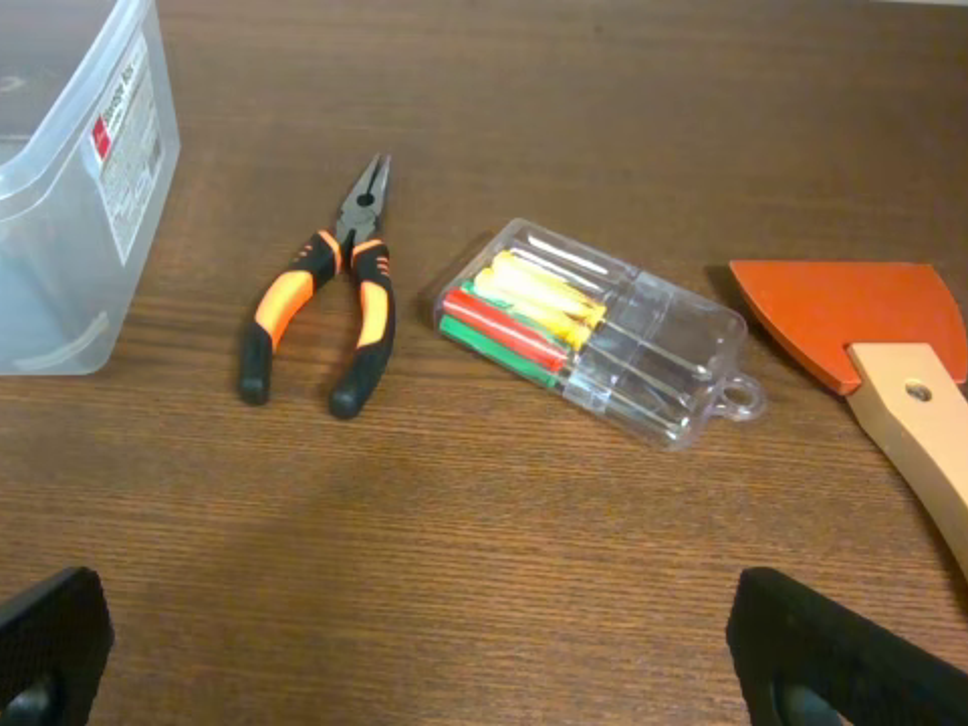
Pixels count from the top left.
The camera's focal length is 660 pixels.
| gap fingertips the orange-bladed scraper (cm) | 28 |
